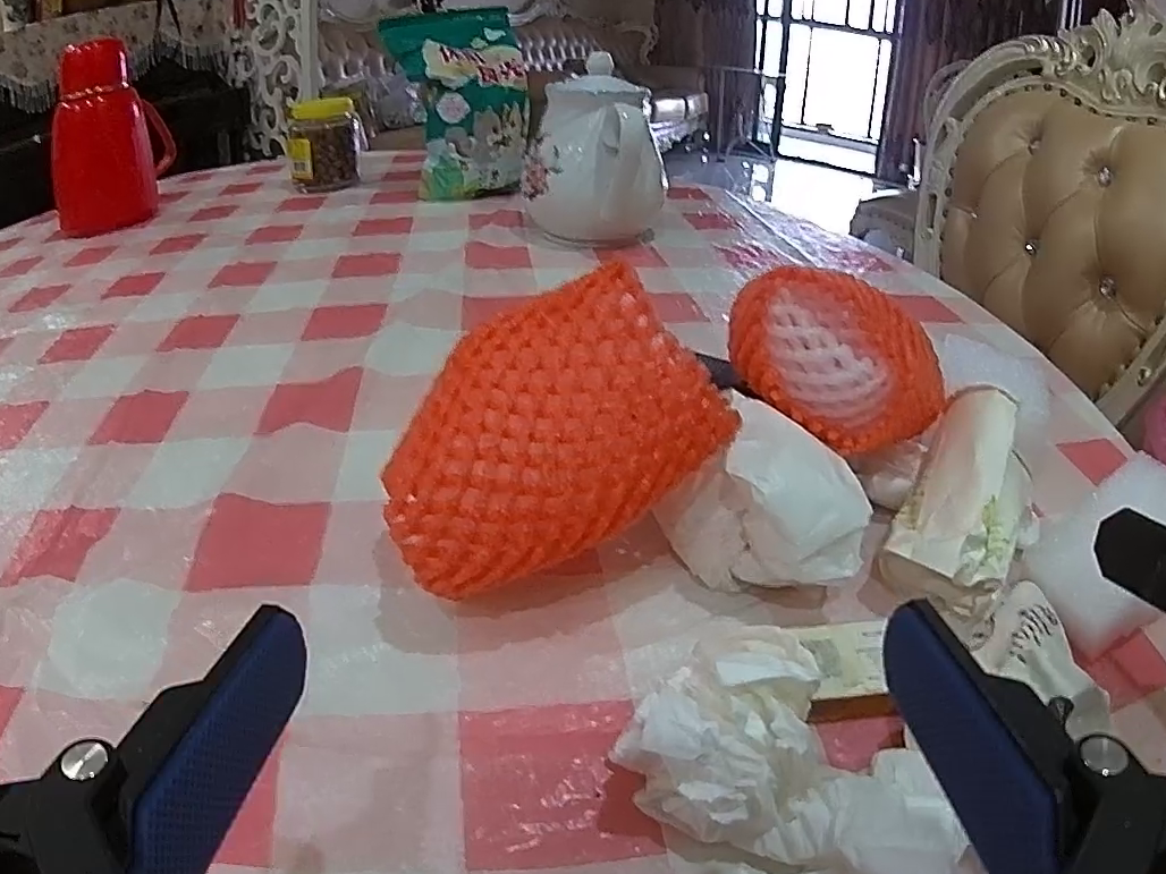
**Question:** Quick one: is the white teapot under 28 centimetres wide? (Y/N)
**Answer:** Y

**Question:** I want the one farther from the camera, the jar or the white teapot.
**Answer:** the jar

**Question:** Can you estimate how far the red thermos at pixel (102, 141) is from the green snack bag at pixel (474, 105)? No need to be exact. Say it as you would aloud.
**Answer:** forty-five centimetres

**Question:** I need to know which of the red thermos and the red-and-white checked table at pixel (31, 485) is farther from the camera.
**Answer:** the red thermos

